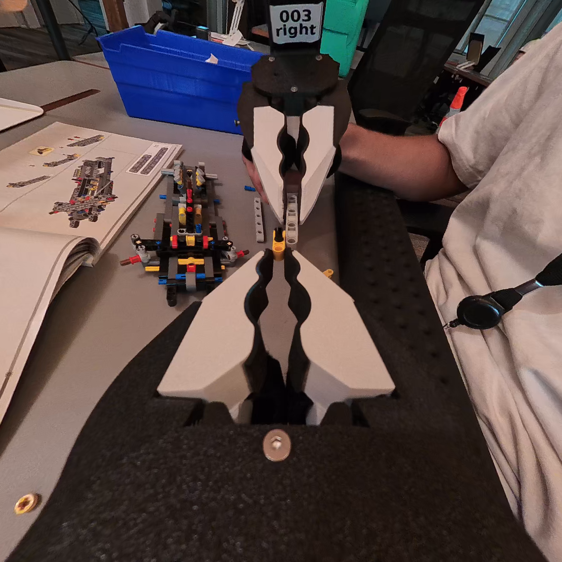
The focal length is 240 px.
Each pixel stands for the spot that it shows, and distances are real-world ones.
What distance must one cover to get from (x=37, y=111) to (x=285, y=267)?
542 mm

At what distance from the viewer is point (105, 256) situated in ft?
0.759

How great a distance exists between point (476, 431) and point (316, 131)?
24.7cm

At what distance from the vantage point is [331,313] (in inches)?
3.57

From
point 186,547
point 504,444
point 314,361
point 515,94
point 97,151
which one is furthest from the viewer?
point 97,151

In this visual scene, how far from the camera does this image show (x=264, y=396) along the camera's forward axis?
17.5 centimetres

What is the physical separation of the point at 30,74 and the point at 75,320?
2.116 ft

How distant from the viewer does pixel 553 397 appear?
17.7cm

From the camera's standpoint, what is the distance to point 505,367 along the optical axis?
0.205m

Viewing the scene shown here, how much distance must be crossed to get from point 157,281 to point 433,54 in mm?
1319

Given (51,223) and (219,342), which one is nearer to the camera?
(219,342)

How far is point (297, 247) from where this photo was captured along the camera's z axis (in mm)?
289

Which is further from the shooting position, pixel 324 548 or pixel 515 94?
pixel 515 94

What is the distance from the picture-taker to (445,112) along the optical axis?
13.195 feet

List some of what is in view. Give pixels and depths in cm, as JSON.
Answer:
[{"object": "half-built model", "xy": [186, 230], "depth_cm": 23.4}, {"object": "open instruction booklet", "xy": [46, 194], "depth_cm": 26.4}, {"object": "small yellow connector", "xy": [279, 244], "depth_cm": 14.4}, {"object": "blue bin", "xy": [180, 82], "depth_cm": 40.0}, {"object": "bench", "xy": [92, 318], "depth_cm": 19.0}]

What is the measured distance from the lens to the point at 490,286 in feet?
0.799

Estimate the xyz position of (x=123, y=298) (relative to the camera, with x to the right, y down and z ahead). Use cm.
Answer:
(-13.7, 1.5, 20.6)

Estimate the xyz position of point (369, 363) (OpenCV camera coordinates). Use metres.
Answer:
(0.027, 0.025, 0.072)
